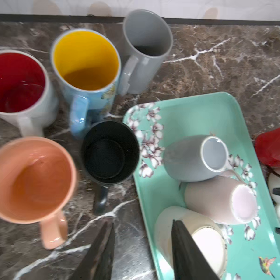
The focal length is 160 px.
the spot at pixel column 257, row 106 vs the spot at pixel column 44, row 95 nearer: the spot at pixel column 44, row 95
the orange mug at column 28, row 179 vs the spot at pixel column 151, row 191 nearer: the orange mug at column 28, row 179
the spot at pixel column 226, row 248 vs the spot at pixel column 64, row 115 nearer: the spot at pixel column 226, row 248
the spot at pixel column 73, row 258 vs the spot at pixel column 215, row 80 nearer: the spot at pixel column 73, row 258
estimated 3D distance, the orange mug at column 28, row 179 to the spot at pixel column 151, row 191: 0.21 m
